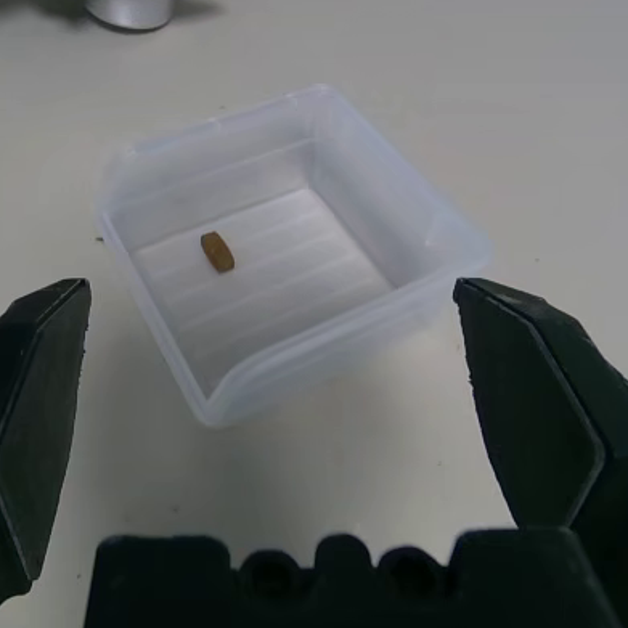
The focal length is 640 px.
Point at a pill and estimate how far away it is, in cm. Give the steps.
Pixel: (219, 251)
Endpoints: (205, 233), (228, 270)
Span in pixels = √((228 − 205)² + (270 − 233)²) = 44 px
Actual span ≈ 1.6 cm
Depth = focal length × actual span ÷ span in pixels = 640 × 1.6 ÷ 44 = 23.3 cm
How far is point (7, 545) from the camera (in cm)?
8.0
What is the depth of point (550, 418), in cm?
8.8
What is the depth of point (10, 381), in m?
0.087
